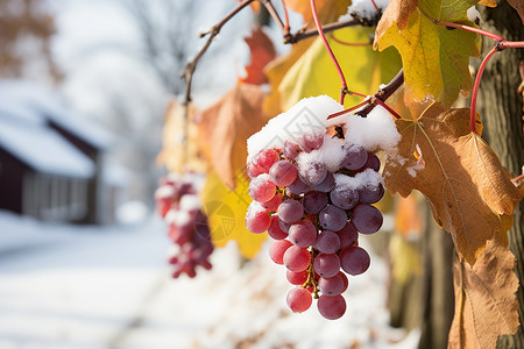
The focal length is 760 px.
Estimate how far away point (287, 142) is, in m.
0.450
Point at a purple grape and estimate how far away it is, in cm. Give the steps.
Location: (367, 218)
Edge pixels: (354, 207), (379, 228)
Size in the image = √((379 − 354)² + (228 − 207)²) = 33 px
Actual size ≈ 1.9 cm
Distance from the camera = focal length × actual size ÷ size in the image = 760 × 1.9 ÷ 33 = 43.8 cm
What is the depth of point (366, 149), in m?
0.447
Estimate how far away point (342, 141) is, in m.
0.456
